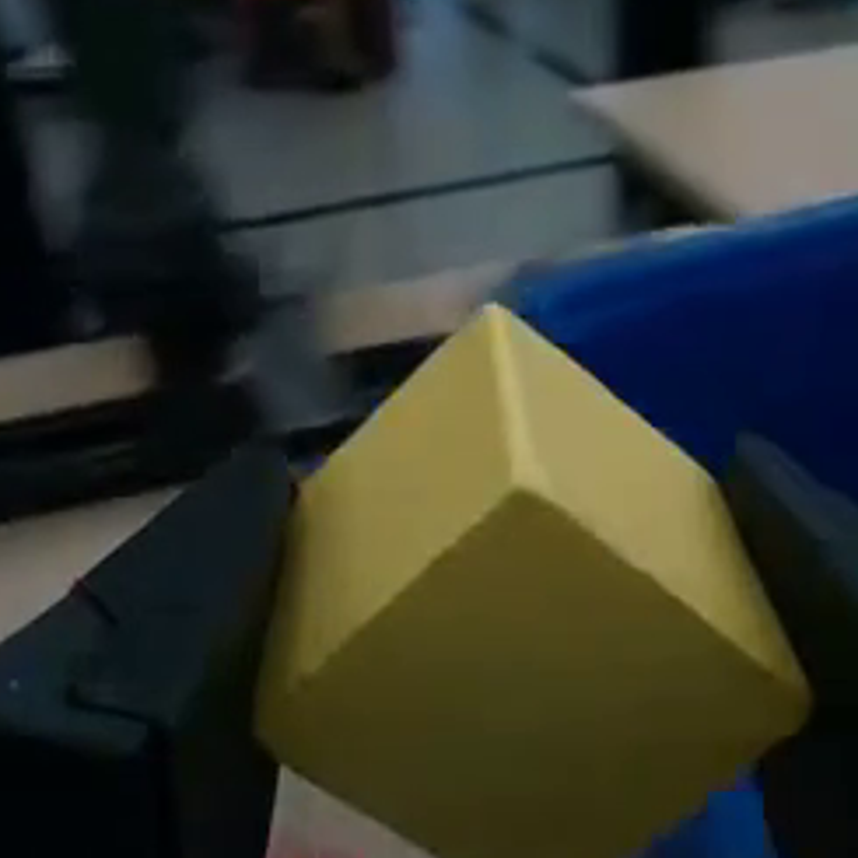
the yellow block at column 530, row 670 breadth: 1.6 inches
